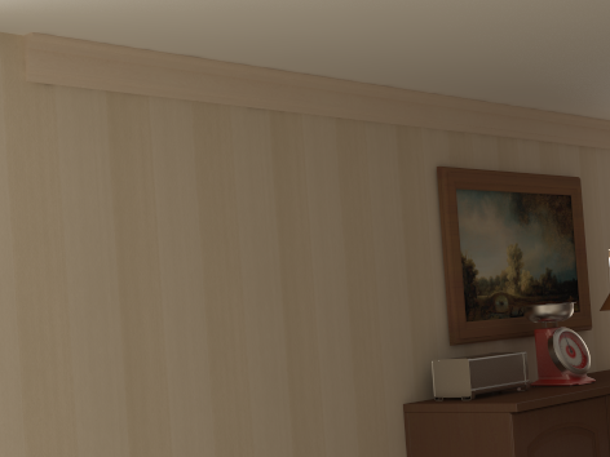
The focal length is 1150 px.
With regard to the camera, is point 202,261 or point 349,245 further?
point 349,245

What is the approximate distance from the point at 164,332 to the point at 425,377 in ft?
3.91

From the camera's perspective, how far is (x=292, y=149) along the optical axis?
12.7 ft

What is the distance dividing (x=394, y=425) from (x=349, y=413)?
0.24 meters

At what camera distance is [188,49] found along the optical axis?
346 cm

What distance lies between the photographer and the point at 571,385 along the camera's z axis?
4.29 m

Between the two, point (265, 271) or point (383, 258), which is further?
point (383, 258)

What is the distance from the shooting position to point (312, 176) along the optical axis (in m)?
3.91

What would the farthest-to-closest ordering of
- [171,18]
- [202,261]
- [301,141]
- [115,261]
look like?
[301,141]
[202,261]
[115,261]
[171,18]

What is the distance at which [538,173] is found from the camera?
4.86 meters

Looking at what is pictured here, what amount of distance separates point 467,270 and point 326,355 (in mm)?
826

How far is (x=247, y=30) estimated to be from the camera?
3.27 m

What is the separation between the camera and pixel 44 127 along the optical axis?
3222 mm

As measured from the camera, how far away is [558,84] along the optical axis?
4.30 metres

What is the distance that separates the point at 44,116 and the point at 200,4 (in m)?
0.57

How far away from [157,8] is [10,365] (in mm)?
1003

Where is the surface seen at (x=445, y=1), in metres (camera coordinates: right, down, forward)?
(0.38, -0.61, 3.07)

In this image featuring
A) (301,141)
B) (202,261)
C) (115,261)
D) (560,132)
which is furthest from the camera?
(560,132)

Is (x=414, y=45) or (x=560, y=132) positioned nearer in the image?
(x=414, y=45)

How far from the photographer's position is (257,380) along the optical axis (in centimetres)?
365

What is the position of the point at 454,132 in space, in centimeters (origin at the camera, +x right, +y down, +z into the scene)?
(59, -38, 448)

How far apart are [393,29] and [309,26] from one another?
25cm

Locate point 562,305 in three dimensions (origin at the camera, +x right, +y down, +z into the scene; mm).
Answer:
(1000, 298, 4373)
